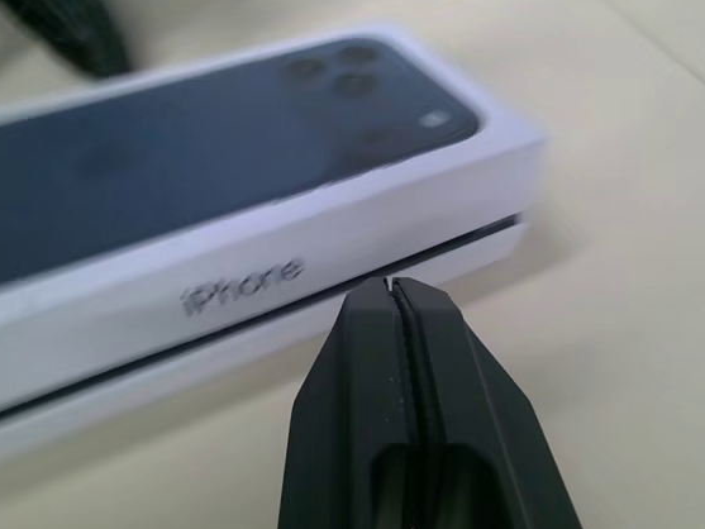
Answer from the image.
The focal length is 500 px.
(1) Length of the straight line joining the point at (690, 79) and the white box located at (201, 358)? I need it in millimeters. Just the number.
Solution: 238
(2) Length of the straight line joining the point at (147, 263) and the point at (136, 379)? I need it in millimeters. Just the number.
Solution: 36
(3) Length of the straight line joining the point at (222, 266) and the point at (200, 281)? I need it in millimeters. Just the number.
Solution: 6
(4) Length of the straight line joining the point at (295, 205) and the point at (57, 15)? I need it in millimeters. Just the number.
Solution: 155
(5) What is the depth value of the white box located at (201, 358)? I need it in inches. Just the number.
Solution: 4.9
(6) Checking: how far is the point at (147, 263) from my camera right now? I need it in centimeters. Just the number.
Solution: 10.0
